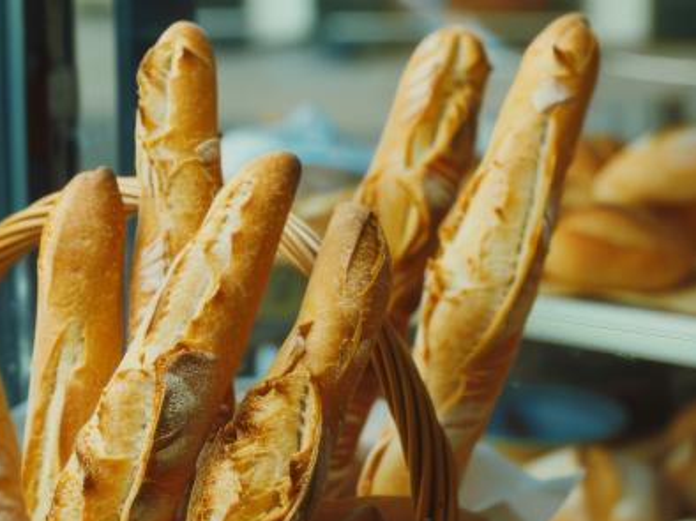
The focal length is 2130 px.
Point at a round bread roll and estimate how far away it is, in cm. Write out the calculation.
Location: (617, 251)
Edges: (550, 246), (693, 256)
Span in pixels = √((693 - 550)² + (256 - 246)²) = 143 px
Physical span ≈ 14.2 cm
Distance = focal length · physical span / span in pixels = 2130 · 14.2 / 143 = 211.5 cm
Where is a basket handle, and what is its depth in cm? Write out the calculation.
Location: (385, 364)
Edges: (18, 212), (453, 463)
Span in pixels = √((453 - 18)² + (463 - 212)²) = 502 px
Physical span ≈ 31.5 cm
Distance = focal length · physical span / span in pixels = 2130 · 31.5 / 502 = 133.7 cm
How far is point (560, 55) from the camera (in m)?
1.471
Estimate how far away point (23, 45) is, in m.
1.884
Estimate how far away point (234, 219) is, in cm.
131.6
